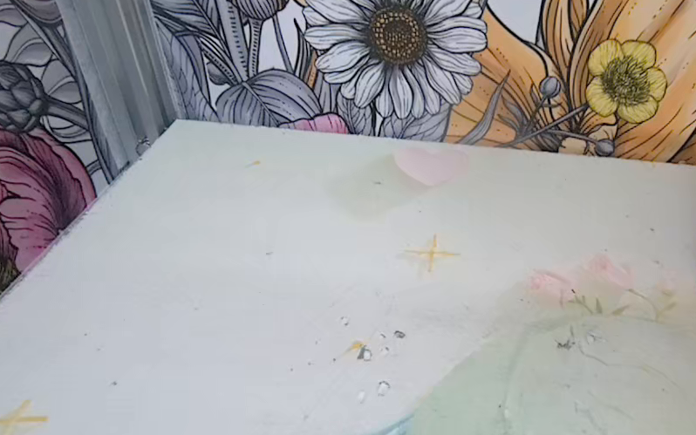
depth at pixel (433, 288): 31 cm
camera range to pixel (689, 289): 29 cm
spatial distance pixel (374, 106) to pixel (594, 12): 18 cm
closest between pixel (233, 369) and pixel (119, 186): pixel (233, 369)
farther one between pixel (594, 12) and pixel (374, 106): pixel (374, 106)
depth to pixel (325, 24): 45 cm
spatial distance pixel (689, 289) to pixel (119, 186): 34 cm
